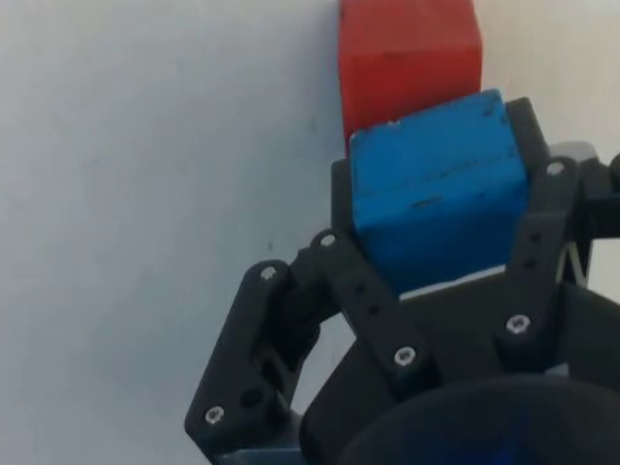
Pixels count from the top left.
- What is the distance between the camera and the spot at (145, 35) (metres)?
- Roughly 0.321 metres from the viewpoint.
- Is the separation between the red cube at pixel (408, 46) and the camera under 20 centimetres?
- No
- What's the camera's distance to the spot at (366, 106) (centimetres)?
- That's 28.0 centimetres.
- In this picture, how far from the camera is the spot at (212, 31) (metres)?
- Around 0.318 metres.
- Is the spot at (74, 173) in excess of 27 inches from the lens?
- No
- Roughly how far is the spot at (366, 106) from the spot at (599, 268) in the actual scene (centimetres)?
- Just about 17.1 centimetres.
